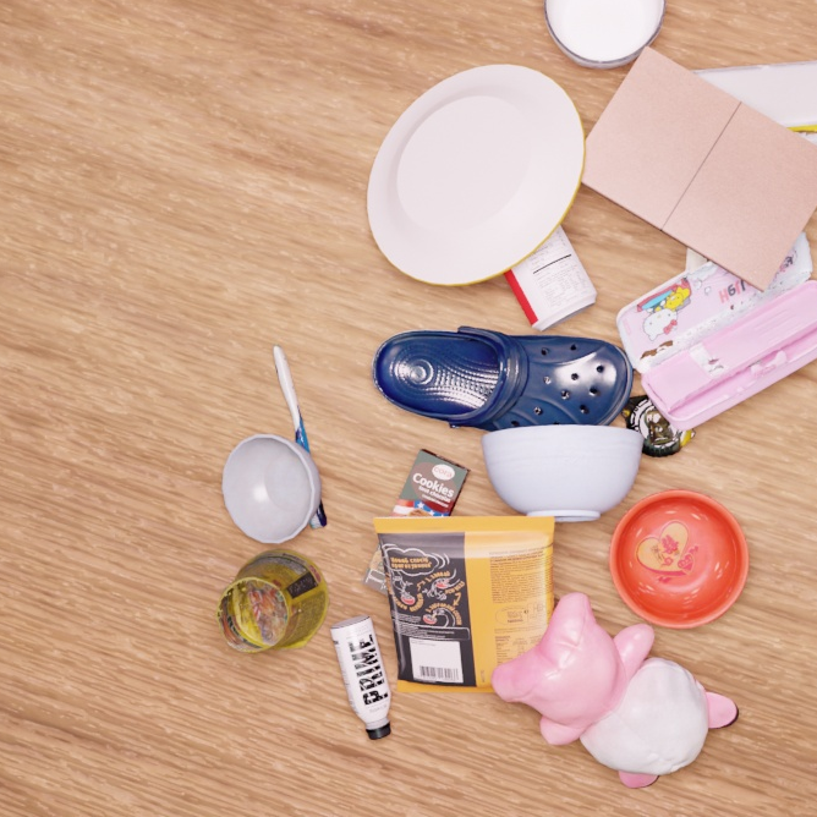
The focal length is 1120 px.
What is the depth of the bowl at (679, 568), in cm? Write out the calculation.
Opposite edges: (609, 559), (749, 559)
Actual size ≈ 13.3 cm
Size in the image = 749 − 609 = 140 px
Depth = focal length × actual size ÷ size in the image = 1120 × 13.3 ÷ 140 = 106.4 cm
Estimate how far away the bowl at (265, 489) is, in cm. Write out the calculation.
Opposite edges: (271, 434), (271, 544)
Actual size ≈ 10.7 cm
Size in the image = 544 − 434 = 110 px
Depth = focal length × actual size ÷ size in the image = 1120 × 10.7 ÷ 110 = 108.9 cm
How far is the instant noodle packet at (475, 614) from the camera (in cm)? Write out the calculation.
Opposite edges: (388, 604), (553, 604)
Actual size ≈ 15.4 cm
Size in the image = 553 − 388 = 165 px
Depth = focal length × actual size ÷ size in the image = 1120 × 15.4 ÷ 165 = 104.5 cm
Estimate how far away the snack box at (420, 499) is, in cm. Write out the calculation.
Opposite edges: (444, 458), (383, 594)
Actual size ≈ 14.5 cm
Size in the image = √((444 − 383)² + (594 − 458)²) = 149 px
Depth = focal length × actual size ÷ size in the image = 1120 × 14.5 ÷ 149 = 109.0 cm
